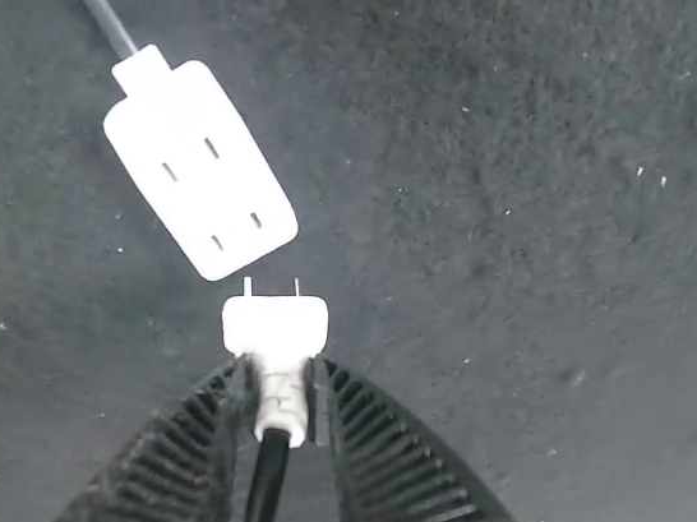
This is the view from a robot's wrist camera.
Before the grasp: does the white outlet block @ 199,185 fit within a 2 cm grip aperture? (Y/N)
N

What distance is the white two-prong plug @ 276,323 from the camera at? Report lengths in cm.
13.8 cm

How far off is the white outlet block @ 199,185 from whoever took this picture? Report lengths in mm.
145 mm

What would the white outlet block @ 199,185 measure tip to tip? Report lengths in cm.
5.8 cm

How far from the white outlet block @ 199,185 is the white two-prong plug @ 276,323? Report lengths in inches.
1.6 in

